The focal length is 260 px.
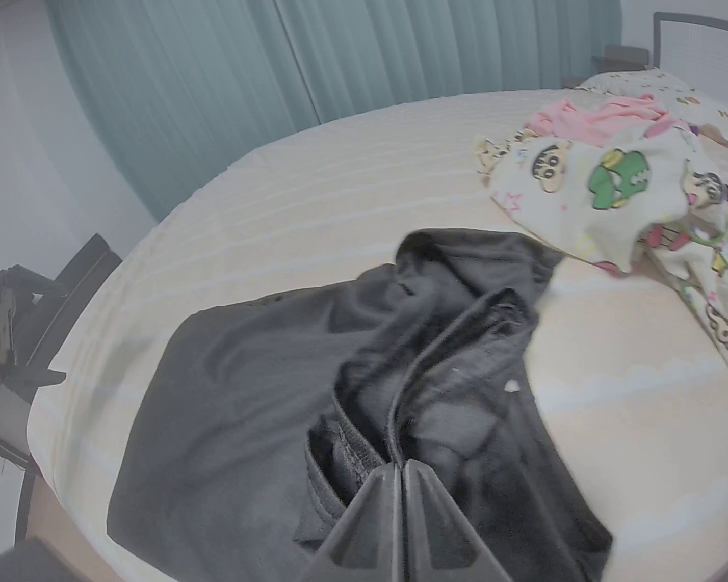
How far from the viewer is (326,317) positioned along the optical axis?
172 millimetres

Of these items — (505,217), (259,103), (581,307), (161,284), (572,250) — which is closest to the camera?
(581,307)

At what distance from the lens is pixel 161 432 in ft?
0.478

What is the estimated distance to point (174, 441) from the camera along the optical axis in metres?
0.138

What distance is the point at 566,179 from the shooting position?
0.535 ft

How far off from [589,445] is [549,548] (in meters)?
0.053

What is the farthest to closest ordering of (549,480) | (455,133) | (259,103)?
(259,103) > (455,133) > (549,480)

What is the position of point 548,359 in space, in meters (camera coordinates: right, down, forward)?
(0.103, 0.036, 0.123)

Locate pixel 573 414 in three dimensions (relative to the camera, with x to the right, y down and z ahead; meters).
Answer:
(0.104, 0.059, 0.098)

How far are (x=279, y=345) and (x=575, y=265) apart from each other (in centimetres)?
21.8

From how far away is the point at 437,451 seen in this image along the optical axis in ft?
0.322

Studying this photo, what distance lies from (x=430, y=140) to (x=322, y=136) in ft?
1.621

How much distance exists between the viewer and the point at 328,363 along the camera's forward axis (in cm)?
14.5

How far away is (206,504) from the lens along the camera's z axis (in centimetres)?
10.7

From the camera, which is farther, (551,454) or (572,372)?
(572,372)

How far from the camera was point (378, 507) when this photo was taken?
2.24 inches

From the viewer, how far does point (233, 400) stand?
144 mm

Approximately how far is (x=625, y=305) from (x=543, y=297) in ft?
0.195

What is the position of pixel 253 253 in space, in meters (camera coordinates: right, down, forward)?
(-0.138, -0.049, 0.325)

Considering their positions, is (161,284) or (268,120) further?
(268,120)

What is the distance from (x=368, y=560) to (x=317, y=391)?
98 millimetres

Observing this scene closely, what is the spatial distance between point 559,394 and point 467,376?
0.175 feet

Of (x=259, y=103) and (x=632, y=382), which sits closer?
(x=632, y=382)
